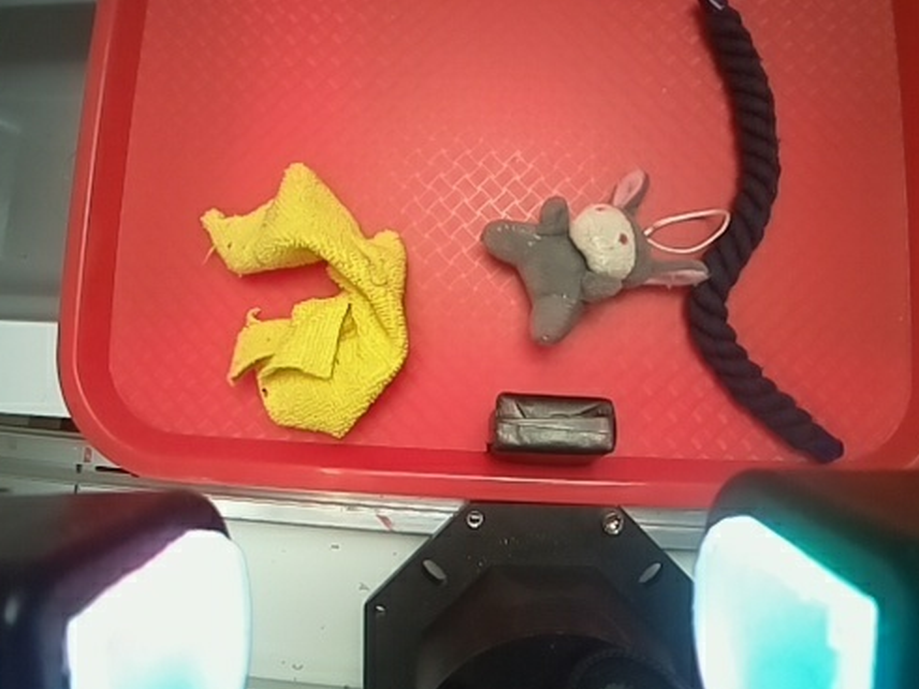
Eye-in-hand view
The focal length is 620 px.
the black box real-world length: 2 in
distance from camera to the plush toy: 10 in
